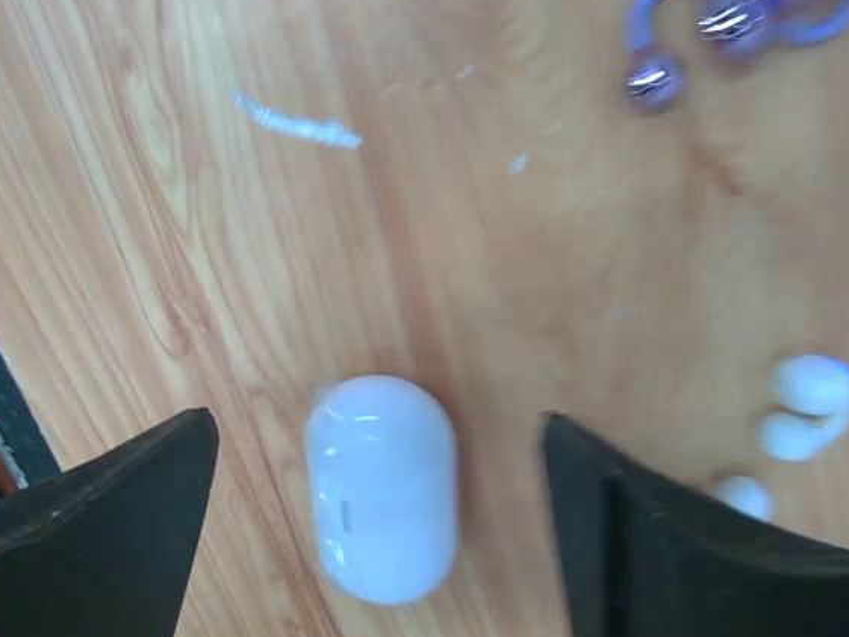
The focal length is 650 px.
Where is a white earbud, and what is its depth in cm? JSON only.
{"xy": [816, 385], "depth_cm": 15.7}
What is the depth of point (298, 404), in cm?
18.9
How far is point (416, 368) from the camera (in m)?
0.18
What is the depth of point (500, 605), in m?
0.20
